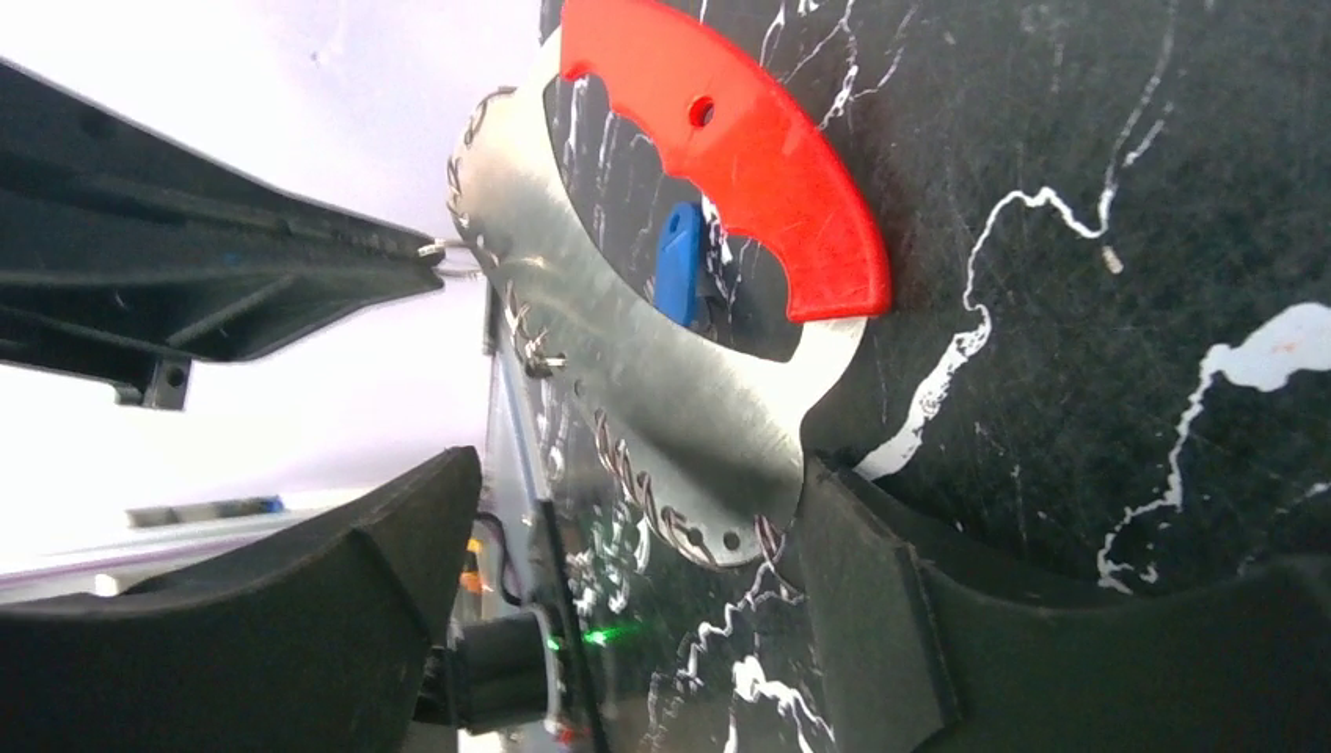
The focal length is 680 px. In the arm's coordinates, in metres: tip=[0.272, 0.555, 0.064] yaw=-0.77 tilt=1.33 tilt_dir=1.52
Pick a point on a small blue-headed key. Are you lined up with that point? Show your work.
Small blue-headed key: pixel (677, 259)
Spot straight below the gripper: (684, 460)
Offset right in the picture ≈ -0.052 m
Offset up in the picture ≈ 0.052 m
Picture right, in the arm's axes = (cos(yaw), sin(yaw)) = (cos(-0.77), sin(-0.77)) = (0.718, -0.696)
Picture up, in the arm's axes = (-sin(yaw), cos(yaw)) = (0.696, 0.718)
Move = offset right * picture right + offset up * picture up = -0.052 * (0.718, -0.696) + 0.052 * (0.696, 0.718) = (-0.001, 0.074) m
New position = tip + move = (0.272, 0.555) + (-0.001, 0.074) = (0.271, 0.629) m
Length of the move = sqrt((-0.001)^2 + 0.074^2) = 0.074 m
Lined up (within 0.02 m)? 0.074 >= 0.02, so no
